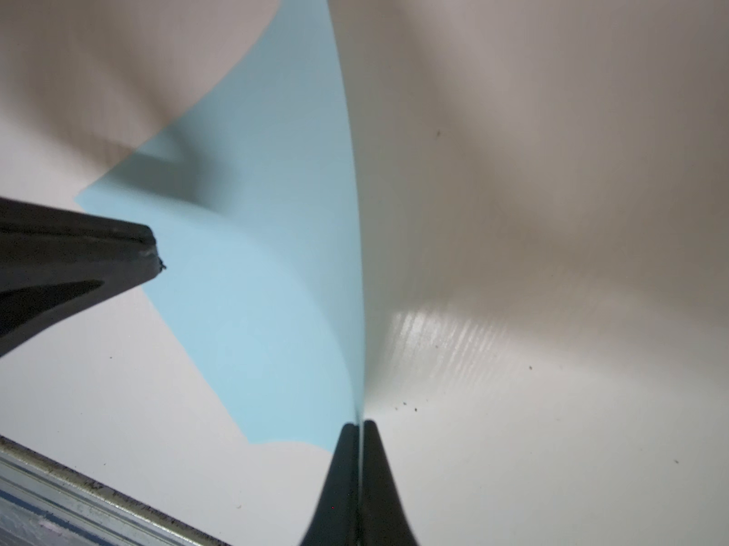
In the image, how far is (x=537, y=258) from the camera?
10.6 centimetres

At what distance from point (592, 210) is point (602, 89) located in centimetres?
3.2

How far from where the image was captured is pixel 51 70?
104mm

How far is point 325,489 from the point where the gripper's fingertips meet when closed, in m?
0.027

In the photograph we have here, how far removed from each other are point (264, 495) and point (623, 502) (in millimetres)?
182

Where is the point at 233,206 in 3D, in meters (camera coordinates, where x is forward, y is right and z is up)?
(0.112, -0.049, 0.023)

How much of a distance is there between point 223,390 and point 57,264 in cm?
9.9

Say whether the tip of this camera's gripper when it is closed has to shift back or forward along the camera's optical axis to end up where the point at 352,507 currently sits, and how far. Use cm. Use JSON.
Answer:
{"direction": "back", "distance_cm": 3.0}

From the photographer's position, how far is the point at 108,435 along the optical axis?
193 mm

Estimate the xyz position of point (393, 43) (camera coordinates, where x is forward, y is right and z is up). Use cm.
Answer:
(8.8, 0.8, 6.1)

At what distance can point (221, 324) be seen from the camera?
13.5cm

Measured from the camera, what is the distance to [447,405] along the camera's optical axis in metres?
0.137

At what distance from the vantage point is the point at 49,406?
0.199 meters

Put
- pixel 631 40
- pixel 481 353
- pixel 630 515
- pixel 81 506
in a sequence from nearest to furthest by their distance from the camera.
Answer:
pixel 631 40, pixel 481 353, pixel 630 515, pixel 81 506

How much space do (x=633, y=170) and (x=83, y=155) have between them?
190mm

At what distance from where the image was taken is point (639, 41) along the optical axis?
0.082 metres

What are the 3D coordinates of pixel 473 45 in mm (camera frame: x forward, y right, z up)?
(86, 30, 59)

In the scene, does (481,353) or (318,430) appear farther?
(318,430)

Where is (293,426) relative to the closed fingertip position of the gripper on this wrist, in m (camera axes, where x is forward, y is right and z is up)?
(0.060, -0.033, -0.023)

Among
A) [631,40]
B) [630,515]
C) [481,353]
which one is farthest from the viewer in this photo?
[630,515]

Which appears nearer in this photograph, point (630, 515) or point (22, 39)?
point (22, 39)

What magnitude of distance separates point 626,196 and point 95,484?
362 millimetres

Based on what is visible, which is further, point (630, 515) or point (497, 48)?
point (630, 515)

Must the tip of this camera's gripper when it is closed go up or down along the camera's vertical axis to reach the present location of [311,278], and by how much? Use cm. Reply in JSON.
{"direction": "up", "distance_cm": 4.8}

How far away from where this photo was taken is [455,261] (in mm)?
111

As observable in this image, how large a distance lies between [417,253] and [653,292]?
0.254 feet

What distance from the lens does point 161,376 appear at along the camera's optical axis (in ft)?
0.511
